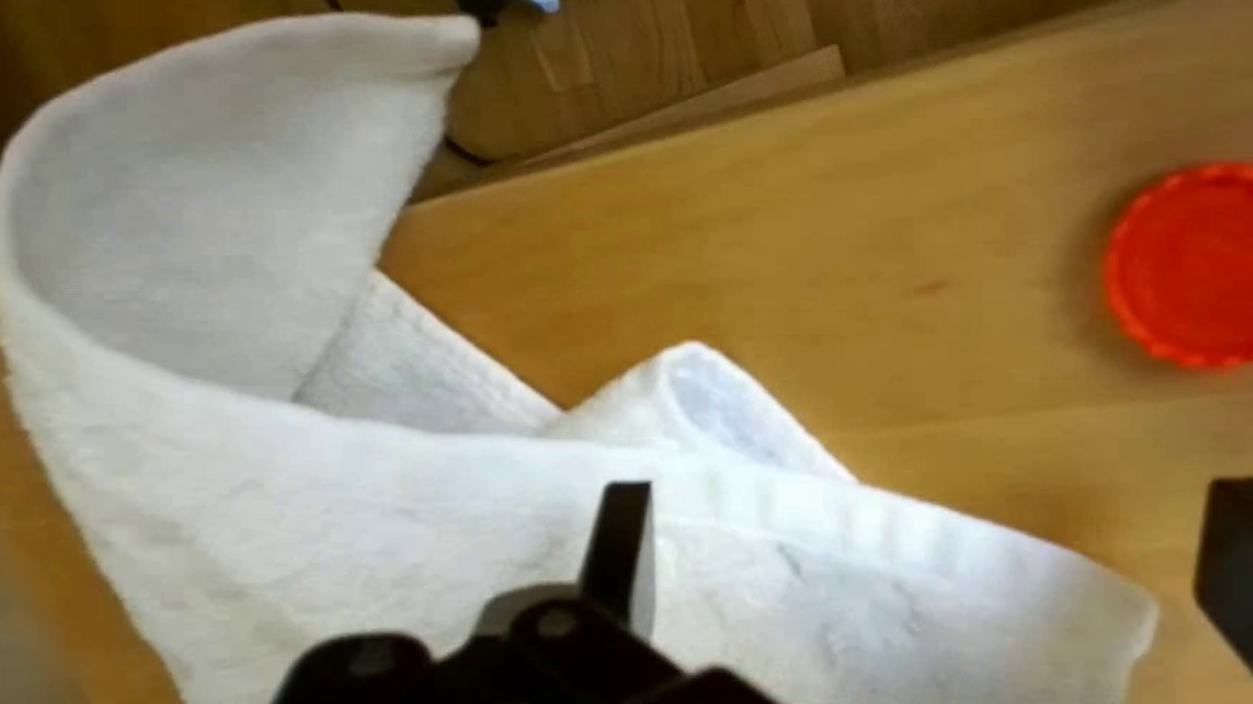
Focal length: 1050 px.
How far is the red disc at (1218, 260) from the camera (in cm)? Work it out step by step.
Physical span ≈ 3.1 cm
Edge pixels: (1197, 167), (1241, 362)
Apparent span = sqrt((1241 - 1197)^2 + (362 - 167)^2) = 200 px
Depth = focal length * physical span / apparent span = 1050 * 3.1 / 200 = 16.3 cm
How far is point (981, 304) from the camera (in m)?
0.18
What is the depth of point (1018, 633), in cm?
18.1
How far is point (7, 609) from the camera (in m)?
1.71
